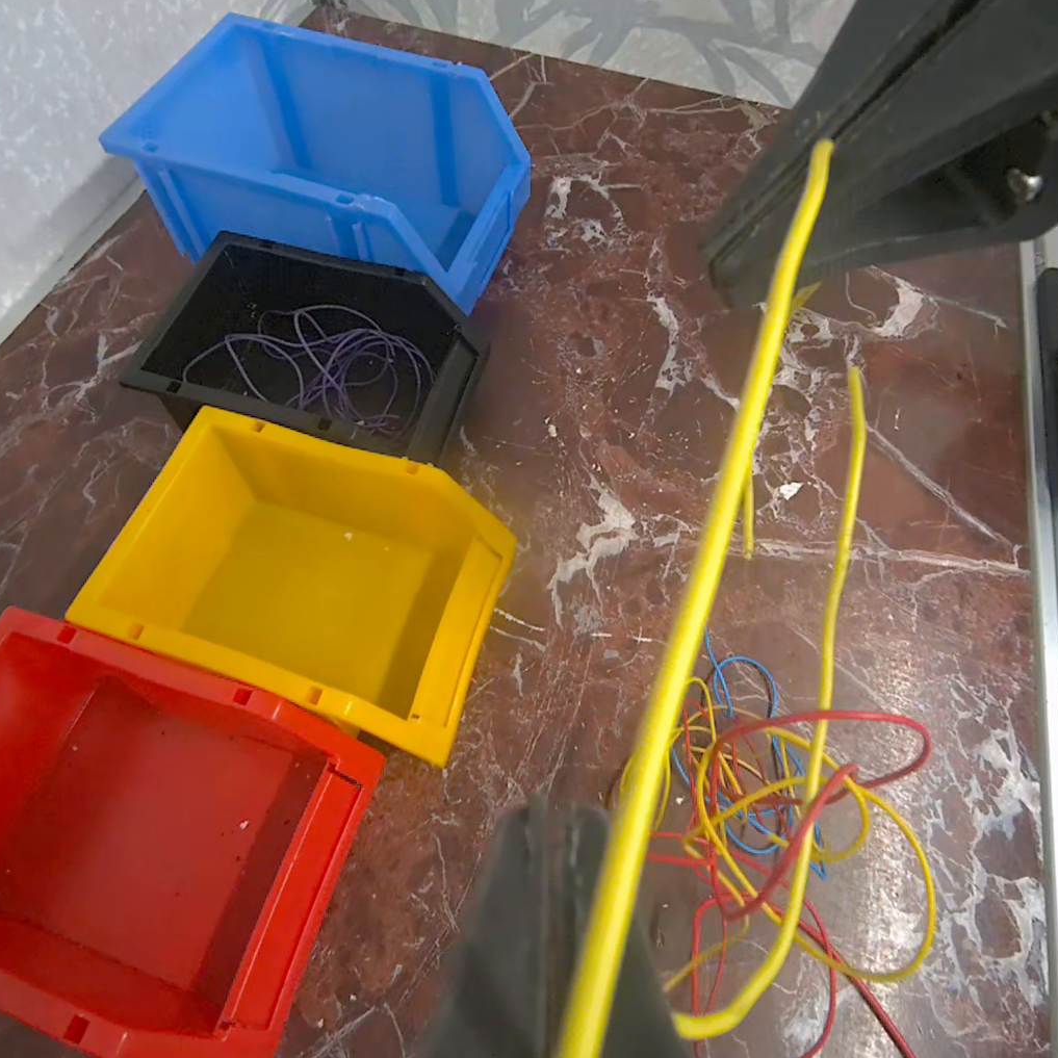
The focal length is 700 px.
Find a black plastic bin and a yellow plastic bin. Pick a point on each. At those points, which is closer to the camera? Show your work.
Black plastic bin: at (255, 276), depth ~ 46.8 cm
Yellow plastic bin: at (303, 562), depth ~ 41.9 cm
Depths: 41.9 < 46.8
Closer to the camera: yellow plastic bin
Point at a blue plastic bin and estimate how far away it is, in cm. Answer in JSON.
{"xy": [317, 142], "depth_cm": 57.6}
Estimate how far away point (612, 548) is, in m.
0.433
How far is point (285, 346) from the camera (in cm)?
50.4
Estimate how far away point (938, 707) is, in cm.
38.7
